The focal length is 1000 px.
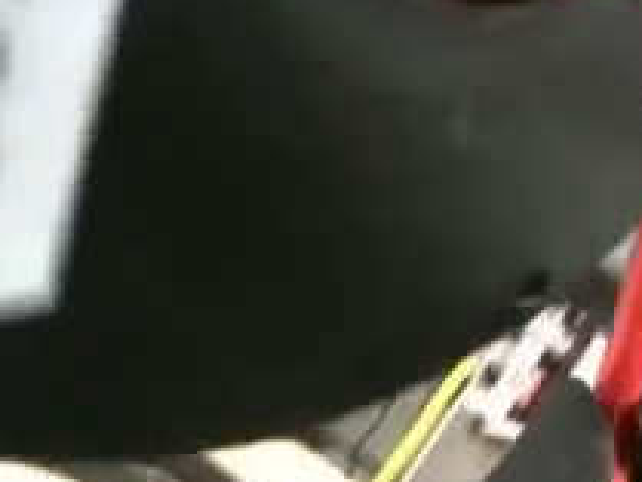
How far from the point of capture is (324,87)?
37 millimetres

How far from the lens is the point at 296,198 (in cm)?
4.0

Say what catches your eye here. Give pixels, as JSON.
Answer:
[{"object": "red wire", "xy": [628, 385]}]

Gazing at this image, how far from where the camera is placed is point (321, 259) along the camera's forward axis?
0.043 m

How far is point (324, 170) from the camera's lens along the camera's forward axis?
40 mm
